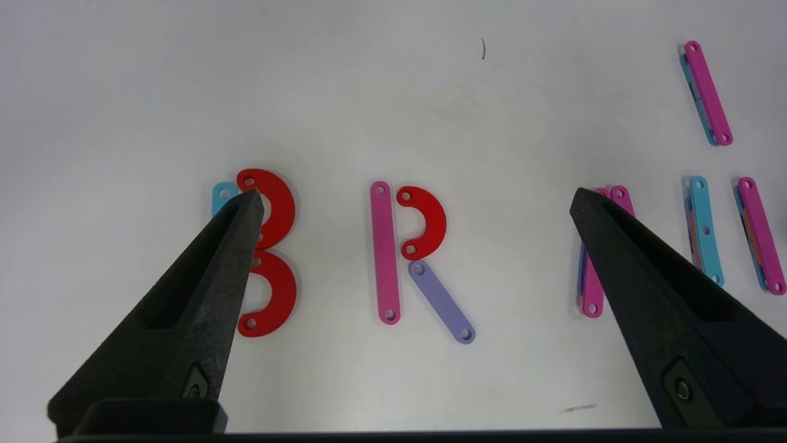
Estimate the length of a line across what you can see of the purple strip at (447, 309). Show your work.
Actual size ≈ 8.9 cm
Opposite edges: (413, 262), (471, 342)
Size in the image = sqrt((471 - 413)^2 + (342 - 262)^2) = 99 px
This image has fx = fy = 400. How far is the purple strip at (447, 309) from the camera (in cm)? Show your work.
Distance = focal length * actual size / size in the image = 400 * 8.9 / 99 = 36.0 cm
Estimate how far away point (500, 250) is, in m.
0.38
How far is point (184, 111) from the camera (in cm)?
35.9
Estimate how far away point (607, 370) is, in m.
0.37
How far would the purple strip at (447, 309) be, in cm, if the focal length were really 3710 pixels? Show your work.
Distance = focal length * actual size / size in the image = 3710 * 8.9 / 99 = 333.5 cm
